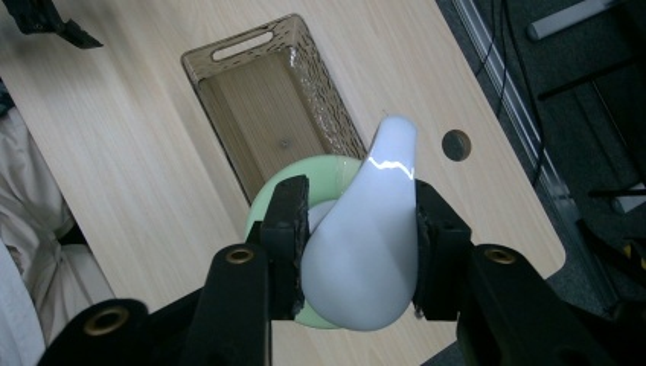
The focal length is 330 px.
Question: What's the depth to the basket @ 229,75?
Answer: ~45.8 centimetres.

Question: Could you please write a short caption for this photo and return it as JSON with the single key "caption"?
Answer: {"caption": "A gripper holds a smooth, pale teardrop-shaped object above a table with a basket and a green round item."}

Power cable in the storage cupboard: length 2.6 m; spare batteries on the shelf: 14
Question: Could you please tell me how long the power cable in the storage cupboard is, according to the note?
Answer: 2.6 m

Question: Depth ordering question: the surface at 122,256 in front of the surface at 486,202 relative to the camera?
Answer: Yes.

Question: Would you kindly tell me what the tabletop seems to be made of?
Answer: The tabletop seems to be made of light wood or a wood-look laminate.

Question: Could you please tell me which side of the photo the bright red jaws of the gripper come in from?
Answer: The gripper's jaws are actually black rather than bright red, and they come in from the bottom of the photo.

